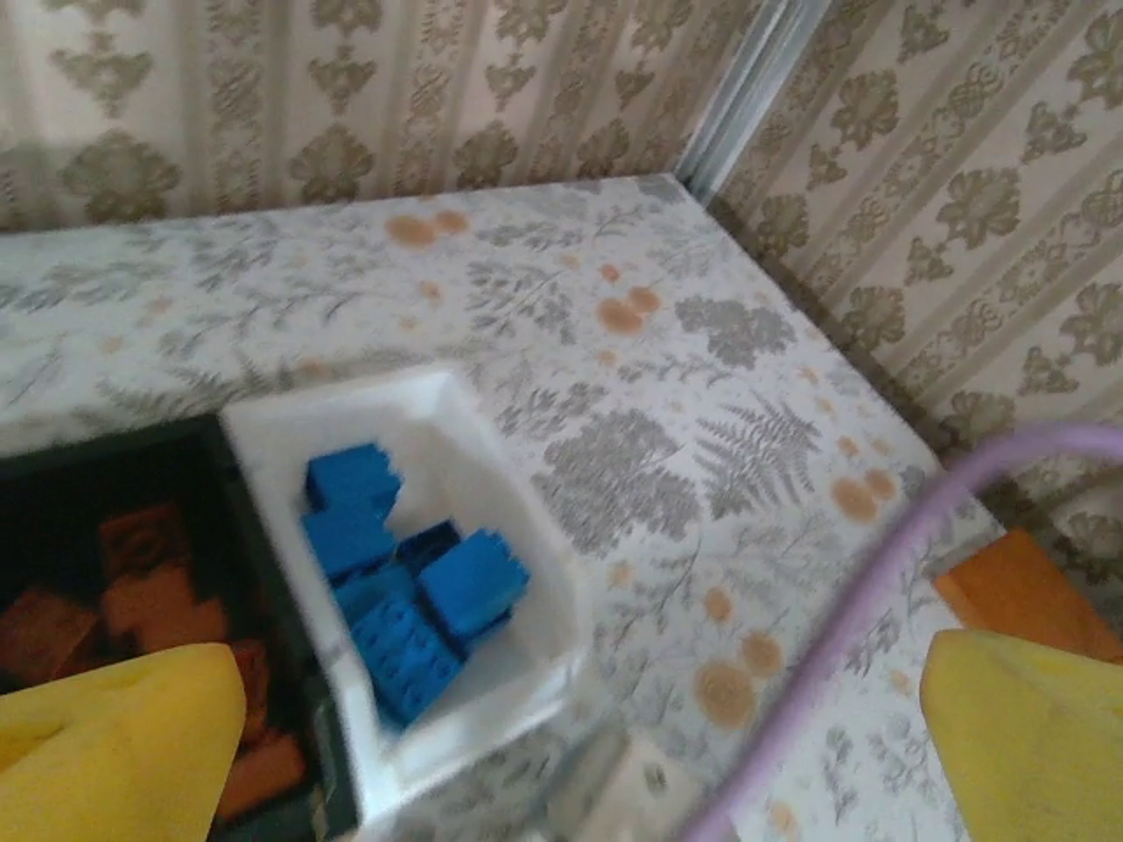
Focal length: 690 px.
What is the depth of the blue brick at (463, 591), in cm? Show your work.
Real size ≈ 4.3 cm
Opposite edges: (435, 611), (513, 557)
Size in the image = √((513 − 435)² + (611 − 557)²) = 95 px
Distance from the camera = focal length × real size / size in the image = 690 × 4.3 / 95 = 31.2 cm
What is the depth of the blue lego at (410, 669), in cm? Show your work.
Real size ≈ 4.9 cm
Opposite edges: (366, 613), (434, 700)
Size in the image = √((434 − 366)² + (700 − 613)²) = 110 px
Distance from the camera = focal length × real size / size in the image = 690 × 4.9 / 110 = 30.7 cm
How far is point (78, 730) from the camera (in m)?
0.069
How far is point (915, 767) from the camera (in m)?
0.410
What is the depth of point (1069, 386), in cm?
56.6
